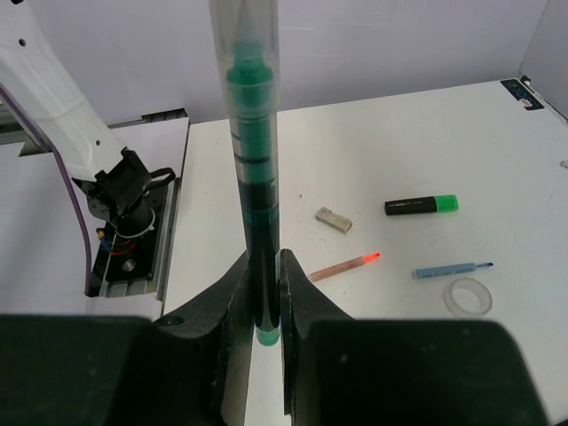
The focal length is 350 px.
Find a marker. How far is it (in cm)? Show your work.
Location: (438, 203)
Edges: (384, 208), (457, 202)
Span in pixels = sqrt((457 - 384)**2 + (208 - 202)**2) = 73 px
True span ~ 10.7 cm
Depth = focal length * true span / span in pixels = 350 * 10.7 / 73 = 51.3 cm
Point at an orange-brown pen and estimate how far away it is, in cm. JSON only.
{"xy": [359, 261], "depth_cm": 48.0}
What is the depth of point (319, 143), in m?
0.656
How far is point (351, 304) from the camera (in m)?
0.448
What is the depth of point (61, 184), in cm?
66.7
